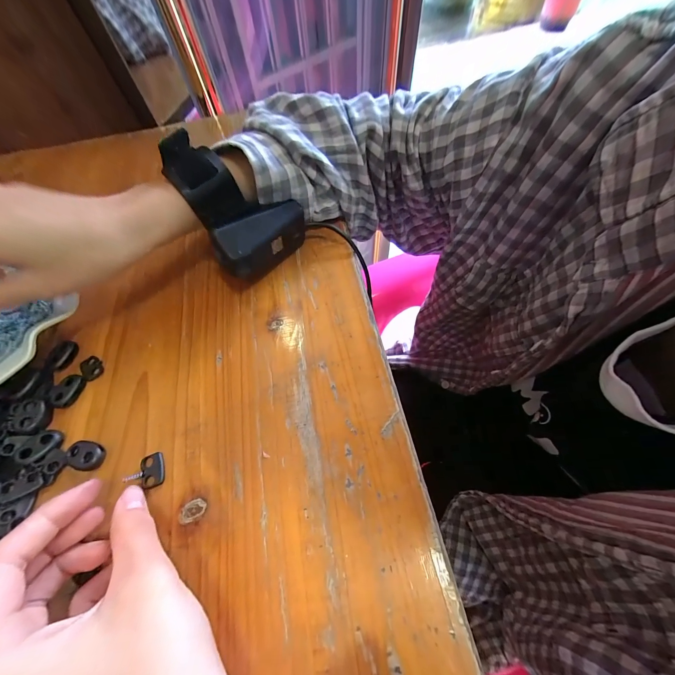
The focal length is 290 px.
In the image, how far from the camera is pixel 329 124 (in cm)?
22.2

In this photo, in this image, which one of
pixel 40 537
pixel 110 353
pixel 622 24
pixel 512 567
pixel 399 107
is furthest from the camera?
pixel 512 567

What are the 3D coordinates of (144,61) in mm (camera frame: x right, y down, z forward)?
(-286, -408, 424)

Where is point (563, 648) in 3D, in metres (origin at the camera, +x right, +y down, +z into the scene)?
(0.142, 0.195, 0.179)

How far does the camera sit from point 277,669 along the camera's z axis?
0.400 feet

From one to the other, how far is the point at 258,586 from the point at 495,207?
0.951 feet

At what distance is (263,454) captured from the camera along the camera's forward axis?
0.163m

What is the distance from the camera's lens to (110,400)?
0.616ft

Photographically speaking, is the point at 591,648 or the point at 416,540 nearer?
the point at 416,540

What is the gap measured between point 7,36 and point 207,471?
1.771 ft

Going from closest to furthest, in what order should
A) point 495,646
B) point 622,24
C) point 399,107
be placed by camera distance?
point 622,24 → point 399,107 → point 495,646

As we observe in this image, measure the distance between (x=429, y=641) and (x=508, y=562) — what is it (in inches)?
9.66

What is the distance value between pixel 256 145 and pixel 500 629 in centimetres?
58.5

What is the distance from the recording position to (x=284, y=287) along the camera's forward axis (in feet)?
0.721

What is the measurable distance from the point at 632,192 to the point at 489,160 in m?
0.085

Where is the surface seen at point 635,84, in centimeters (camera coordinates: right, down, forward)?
(14.9, -12.6, 14.3)

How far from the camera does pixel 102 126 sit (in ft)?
1.358

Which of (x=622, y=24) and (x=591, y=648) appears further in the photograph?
(x=591, y=648)

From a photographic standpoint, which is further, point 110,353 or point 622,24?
point 110,353

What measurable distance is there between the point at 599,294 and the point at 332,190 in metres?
0.189

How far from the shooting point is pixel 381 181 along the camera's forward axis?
0.253 meters

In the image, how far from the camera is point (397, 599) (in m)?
0.129

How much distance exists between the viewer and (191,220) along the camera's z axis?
7.60 inches
